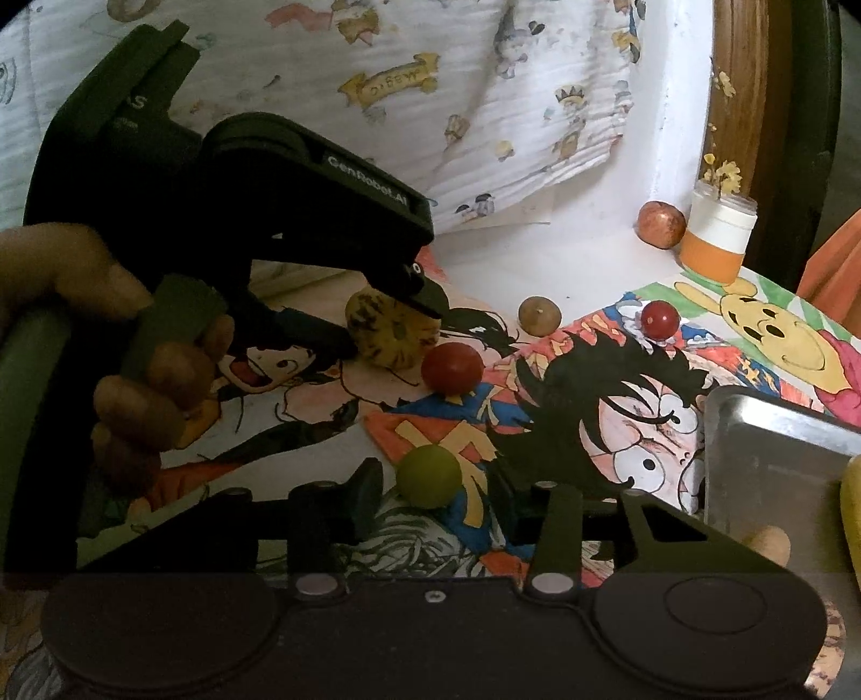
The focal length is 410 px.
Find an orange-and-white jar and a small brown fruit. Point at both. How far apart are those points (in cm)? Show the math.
Orange-and-white jar: at (719, 237), depth: about 33.6 cm
Small brown fruit: at (540, 316), depth: about 25.2 cm
Offset in the image plane: about 26.0 cm
Depth offset = 33.6 - 25.2 = 8.4 cm
Straight-line distance = sqrt(offset in the image plane^2 + depth offset^2) = sqrt(26.0^2 + 8.4^2) = 27.3 cm
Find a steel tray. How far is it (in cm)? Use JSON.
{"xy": [775, 458], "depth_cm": 17.3}
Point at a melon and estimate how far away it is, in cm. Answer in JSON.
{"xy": [390, 337], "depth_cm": 20.6}
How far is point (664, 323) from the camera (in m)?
0.255
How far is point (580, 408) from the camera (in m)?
0.210
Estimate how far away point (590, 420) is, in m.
0.202
